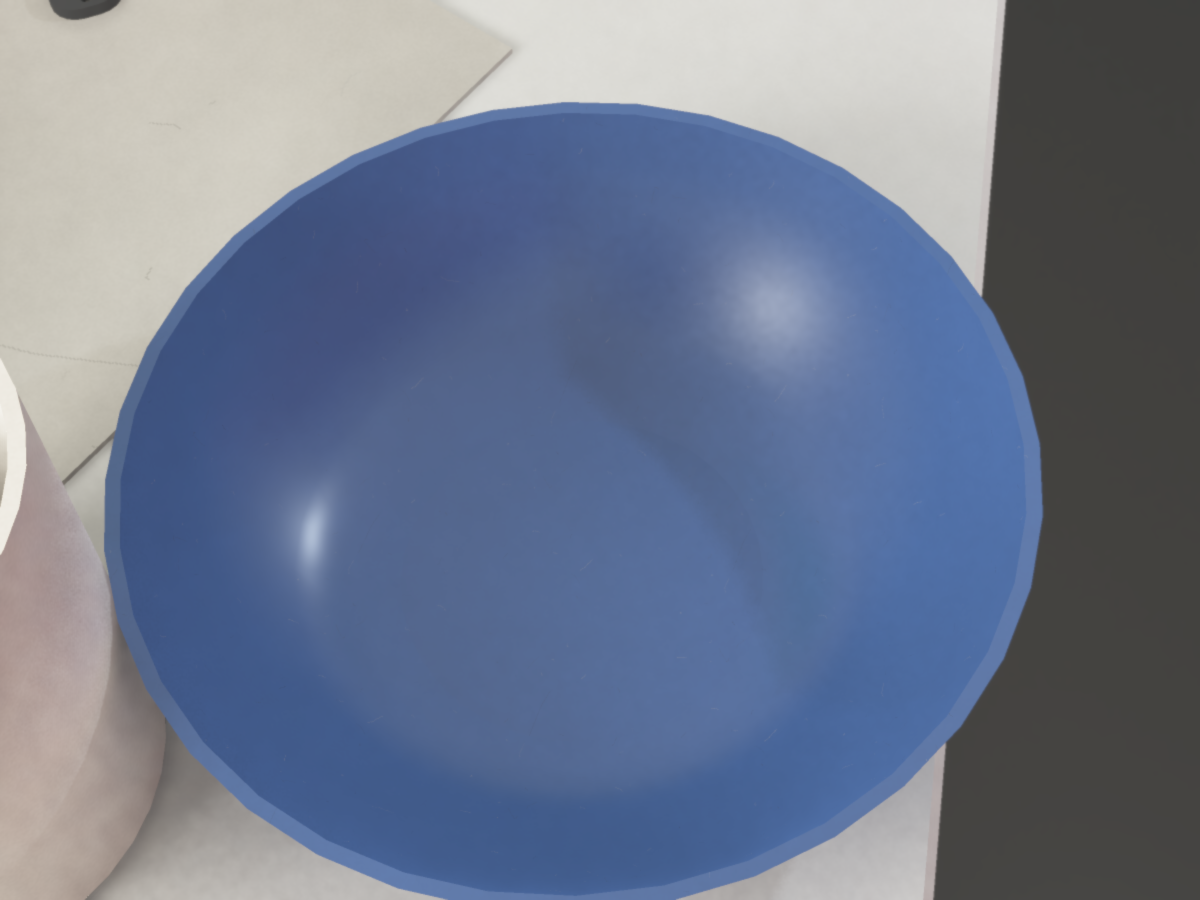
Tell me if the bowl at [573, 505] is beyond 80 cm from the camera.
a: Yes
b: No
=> b
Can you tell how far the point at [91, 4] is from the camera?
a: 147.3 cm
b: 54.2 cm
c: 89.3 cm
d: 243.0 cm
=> b
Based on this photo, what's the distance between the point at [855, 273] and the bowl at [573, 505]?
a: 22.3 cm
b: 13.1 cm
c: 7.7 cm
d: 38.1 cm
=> c
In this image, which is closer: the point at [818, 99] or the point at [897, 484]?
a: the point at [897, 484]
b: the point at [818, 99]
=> a
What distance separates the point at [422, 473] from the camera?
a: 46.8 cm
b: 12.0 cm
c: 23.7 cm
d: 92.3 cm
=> a
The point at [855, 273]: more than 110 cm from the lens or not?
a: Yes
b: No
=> b
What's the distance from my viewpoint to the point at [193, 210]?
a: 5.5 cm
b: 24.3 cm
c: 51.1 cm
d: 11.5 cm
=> c
